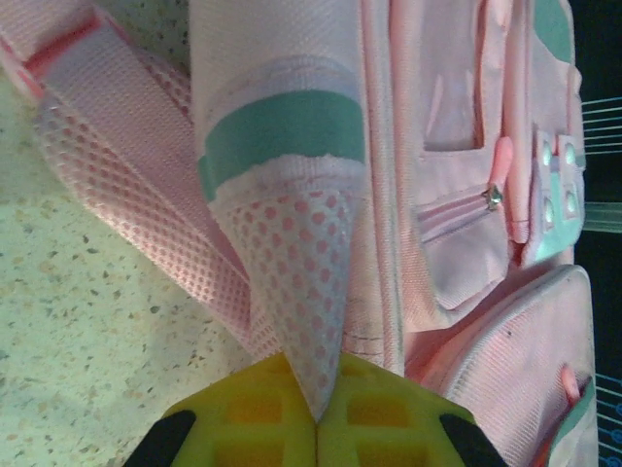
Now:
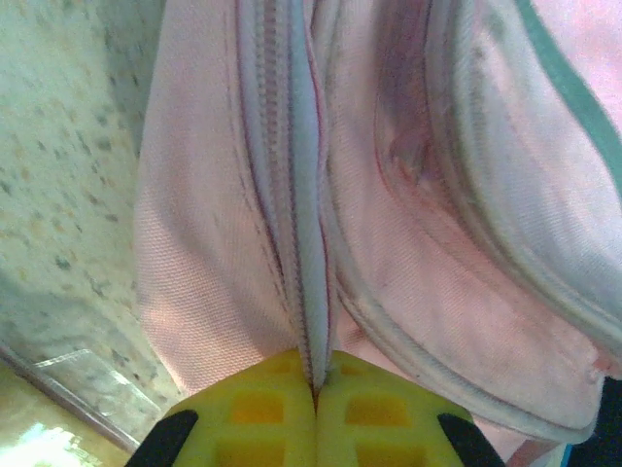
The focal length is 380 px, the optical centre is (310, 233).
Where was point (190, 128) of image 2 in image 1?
out of view
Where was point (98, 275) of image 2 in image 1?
out of view
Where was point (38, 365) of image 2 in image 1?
out of view
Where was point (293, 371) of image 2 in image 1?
on the gripper
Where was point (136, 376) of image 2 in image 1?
out of view
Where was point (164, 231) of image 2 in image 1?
out of view
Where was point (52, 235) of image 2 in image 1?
out of view
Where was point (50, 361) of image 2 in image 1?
out of view
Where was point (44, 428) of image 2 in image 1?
out of view
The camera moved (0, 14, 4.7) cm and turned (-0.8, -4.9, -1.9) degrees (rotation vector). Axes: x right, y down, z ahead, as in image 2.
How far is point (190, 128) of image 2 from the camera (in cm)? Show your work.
Same point in image 1: out of view, so can't triangulate
Depth by eye ≈ 9.6 cm
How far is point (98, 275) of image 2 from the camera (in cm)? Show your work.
Same point in image 1: out of view, so can't triangulate
Depth by eye ≈ 11.1 cm
